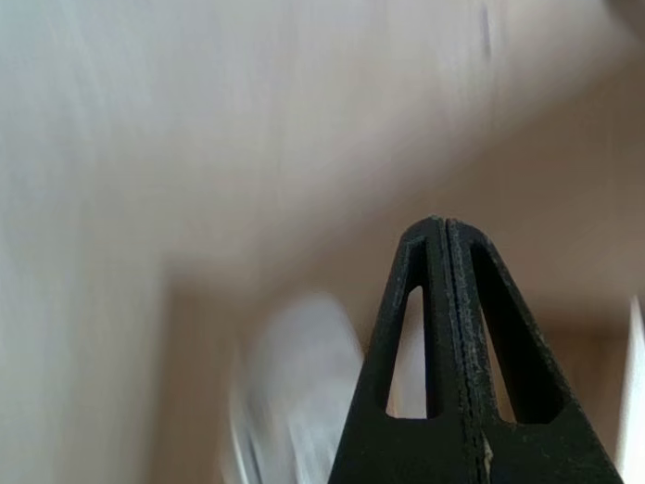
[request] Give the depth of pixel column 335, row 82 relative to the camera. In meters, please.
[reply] Roughly 0.54 meters.
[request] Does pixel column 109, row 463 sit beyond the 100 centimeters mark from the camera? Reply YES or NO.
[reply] NO.
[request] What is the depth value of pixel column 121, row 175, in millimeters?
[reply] Roughly 433 millimeters.
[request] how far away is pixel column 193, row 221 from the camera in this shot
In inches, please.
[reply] Roughly 18 inches.
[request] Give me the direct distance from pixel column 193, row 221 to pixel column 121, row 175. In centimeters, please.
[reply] Roughly 6 centimeters.
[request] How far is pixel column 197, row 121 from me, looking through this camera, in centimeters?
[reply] Roughly 47 centimeters.
